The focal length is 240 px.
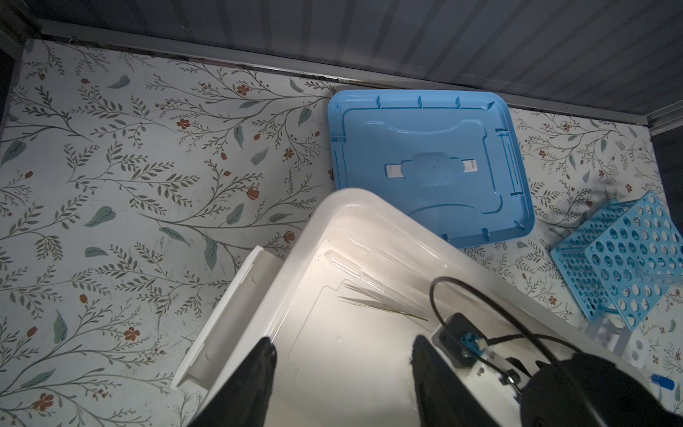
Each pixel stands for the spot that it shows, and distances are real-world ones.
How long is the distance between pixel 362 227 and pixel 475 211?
27.2 cm

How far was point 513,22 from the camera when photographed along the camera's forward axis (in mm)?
345

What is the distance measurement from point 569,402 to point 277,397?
0.938 feet

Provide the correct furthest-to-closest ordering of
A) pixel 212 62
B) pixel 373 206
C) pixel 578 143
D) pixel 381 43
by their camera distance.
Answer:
pixel 578 143, pixel 381 43, pixel 212 62, pixel 373 206

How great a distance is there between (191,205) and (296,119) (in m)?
0.182

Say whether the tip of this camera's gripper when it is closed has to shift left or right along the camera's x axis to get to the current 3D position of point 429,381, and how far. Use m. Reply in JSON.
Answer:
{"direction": "right", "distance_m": 0.028}

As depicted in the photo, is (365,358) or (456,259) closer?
(456,259)

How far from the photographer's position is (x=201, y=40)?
36.9 centimetres

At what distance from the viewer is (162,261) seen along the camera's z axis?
0.959 feet

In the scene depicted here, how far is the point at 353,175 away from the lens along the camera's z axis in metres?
0.358

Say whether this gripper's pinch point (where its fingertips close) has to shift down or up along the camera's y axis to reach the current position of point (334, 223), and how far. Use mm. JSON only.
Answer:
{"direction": "up", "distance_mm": 44}

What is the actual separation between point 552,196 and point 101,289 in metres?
0.691

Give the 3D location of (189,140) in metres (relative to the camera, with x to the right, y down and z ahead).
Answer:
(-0.206, -0.092, 0.323)

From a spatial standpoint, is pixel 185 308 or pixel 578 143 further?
pixel 578 143

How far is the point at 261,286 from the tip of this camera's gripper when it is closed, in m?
0.098

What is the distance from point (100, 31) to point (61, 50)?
0.057 metres

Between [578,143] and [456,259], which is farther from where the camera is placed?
[578,143]

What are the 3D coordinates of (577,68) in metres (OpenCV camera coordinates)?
(0.420, -0.243, 0.428)

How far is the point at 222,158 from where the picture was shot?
0.328m

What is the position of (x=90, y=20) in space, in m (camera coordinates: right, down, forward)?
(-0.352, -0.252, 0.334)

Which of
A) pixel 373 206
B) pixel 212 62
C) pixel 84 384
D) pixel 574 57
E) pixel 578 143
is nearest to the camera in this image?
pixel 373 206

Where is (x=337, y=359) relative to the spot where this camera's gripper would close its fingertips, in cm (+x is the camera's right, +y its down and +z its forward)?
(-0.5, 12.8, 22.1)

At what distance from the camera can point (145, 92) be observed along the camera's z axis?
0.322m

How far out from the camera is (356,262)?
33.9cm

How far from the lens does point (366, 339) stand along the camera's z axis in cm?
32.7

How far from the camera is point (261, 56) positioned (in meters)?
0.381

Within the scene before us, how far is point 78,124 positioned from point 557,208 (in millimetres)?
743
